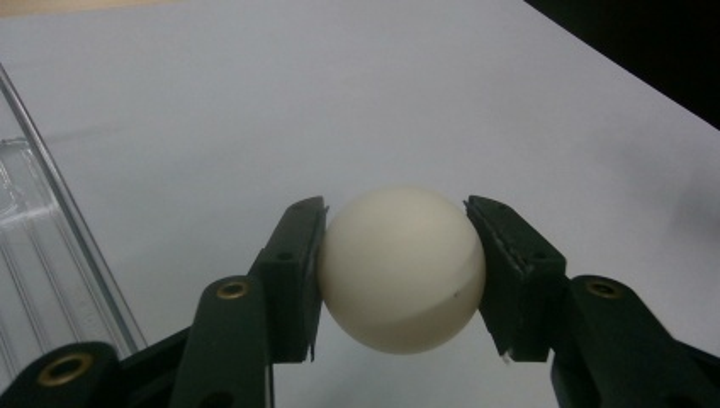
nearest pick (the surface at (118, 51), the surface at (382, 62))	the surface at (118, 51)
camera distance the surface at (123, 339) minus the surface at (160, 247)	-1 inch
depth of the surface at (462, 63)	14 inches
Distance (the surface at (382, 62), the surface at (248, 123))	6 inches
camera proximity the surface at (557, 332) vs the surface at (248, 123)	the surface at (557, 332)
